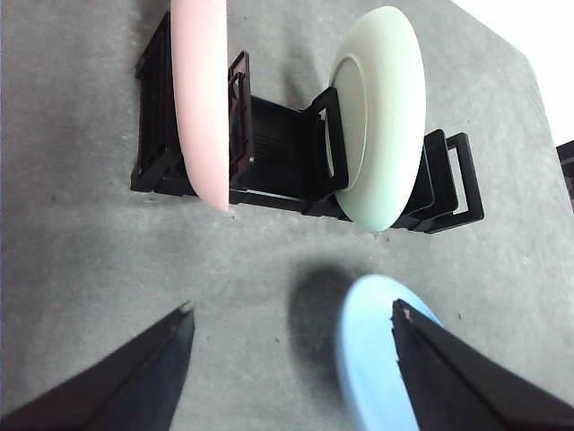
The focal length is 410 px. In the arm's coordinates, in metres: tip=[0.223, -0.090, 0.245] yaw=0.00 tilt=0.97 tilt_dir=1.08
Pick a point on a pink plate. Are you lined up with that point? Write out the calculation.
Pink plate: at (202, 99)
Spot straight below the gripper: (115, 375)
Gap right in the image ≈ -0.016 m (as if seen from straight overhead; perspective puts the point's pixel right of the landing spot)
Gap up in the image ≈ 0.124 m
Image right, in the arm's axes = (cos(yaw), sin(yaw)) = (cos(0.00), sin(0.00)) = (1.000, 0.000)
Image up, in the arm's axes = (-sin(yaw), cos(yaw)) = (0.000, 1.000)
Move = gap right * image right + gap up * image up = -0.016 * (1.000, 0.000) + 0.124 * (0.000, 1.000) = (-0.016, 0.124) m
Goal = tip + move = (0.223, -0.090) + (-0.016, 0.124) = (0.207, 0.034) m
Distance to move = sqrt((-0.016)^2 + 0.124^2) = 0.125 m
Lined up (within 0.02 m)? 0.125 >= 0.02, so no
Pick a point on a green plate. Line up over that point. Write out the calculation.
Green plate: at (381, 111)
Spot straight below the gripper: (115, 375)
Gap right in the image ≈ 0.118 m
Gap up in the image ≈ 0.176 m
Image right, in the arm's axes = (cos(yaw), sin(yaw)) = (cos(0.00), sin(0.00)) = (1.000, 0.000)
Image up, in the arm's axes = (-sin(yaw), cos(yaw)) = (0.000, 1.000)
Move = gap right * image right + gap up * image up = 0.118 * (1.000, 0.000) + 0.176 * (0.000, 1.000) = (0.118, 0.176) m
Goal = tip + move = (0.223, -0.090) + (0.118, 0.176) = (0.341, 0.086) m
Distance to move = sqrt(0.118^2 + 0.176^2) = 0.212 m
Lined up to begin with (within 0.02 m)? 0.212 >= 0.02, so no
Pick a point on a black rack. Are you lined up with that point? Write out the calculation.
Black rack: at (287, 152)
Spot straight below the gripper: (115, 375)
Gap right in the image ≈ 0.129 m
Gap up in the image ≈ 0.228 m
Image right, in the arm's axes = (cos(yaw), sin(yaw)) = (cos(0.00), sin(0.00)) = (1.000, 0.000)
Image up, in the arm's axes = (-sin(yaw), cos(yaw)) = (0.000, 1.000)
Move = gap right * image right + gap up * image up = 0.129 * (1.000, 0.000) + 0.228 * (0.000, 1.000) = (0.129, 0.228) m
Goal = tip + move = (0.223, -0.090) + (0.129, 0.228) = (0.352, 0.138) m
Distance to move = sqrt(0.129^2 + 0.228^2) = 0.262 m
Lined up (within 0.02 m)? 0.262 >= 0.02, so no
